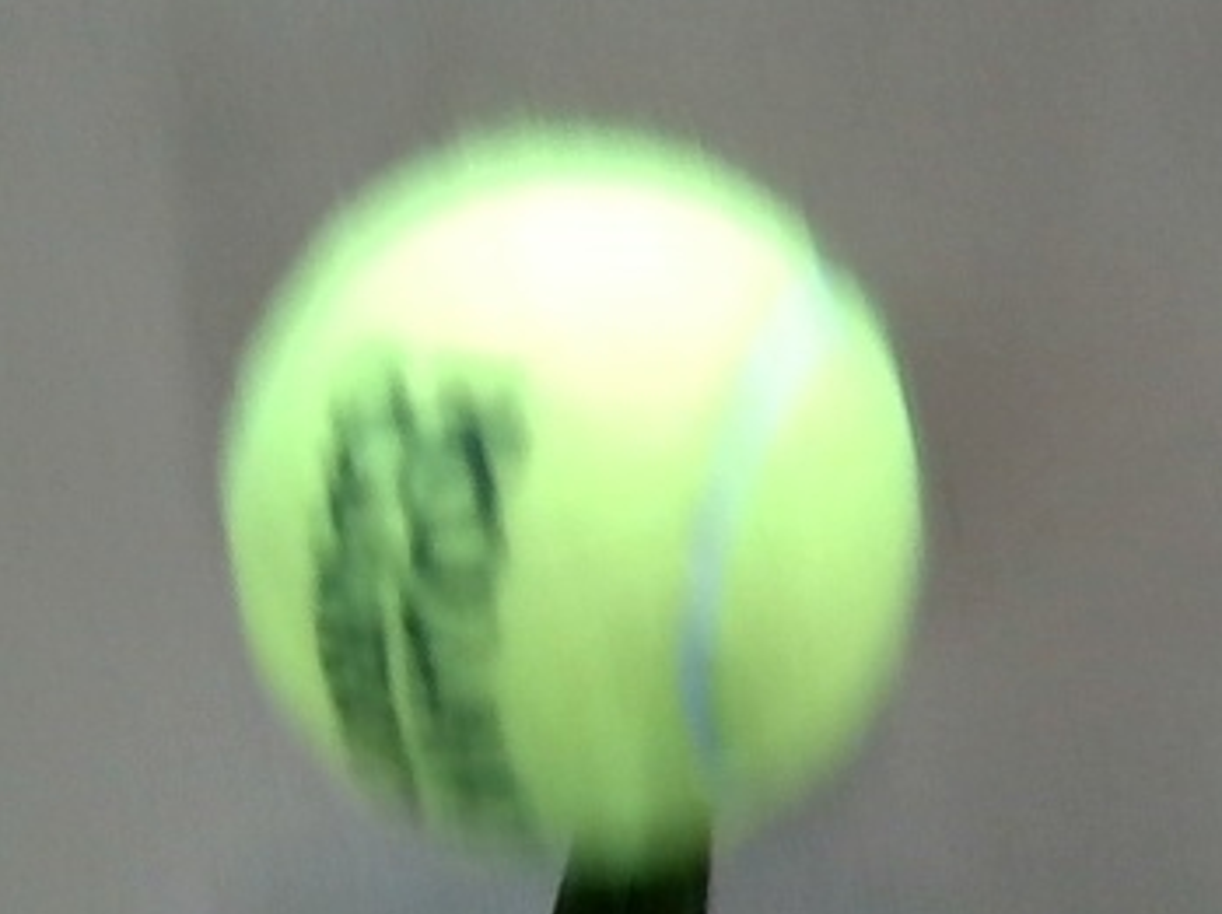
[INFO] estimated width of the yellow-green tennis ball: 64 mm
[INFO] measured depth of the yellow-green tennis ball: 108 mm
